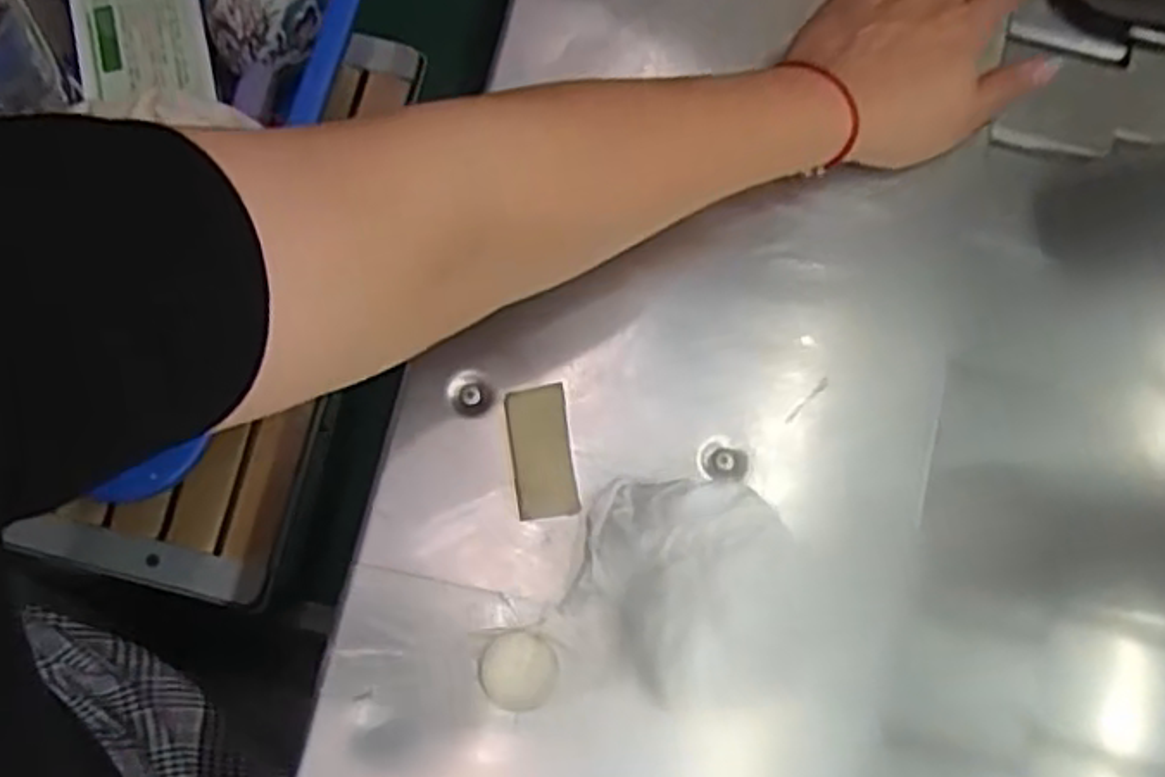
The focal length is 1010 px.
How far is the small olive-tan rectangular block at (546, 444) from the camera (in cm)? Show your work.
Edges: (532, 388), (550, 519)
Real size ≈ 6.1 cm
Apparent size = √((550 − 532)² + (519 − 388)²) = 132 px
Distance from the camera = focal length × real size ÷ apparent size = 1010 × 6.1 ÷ 132 = 46.7 cm
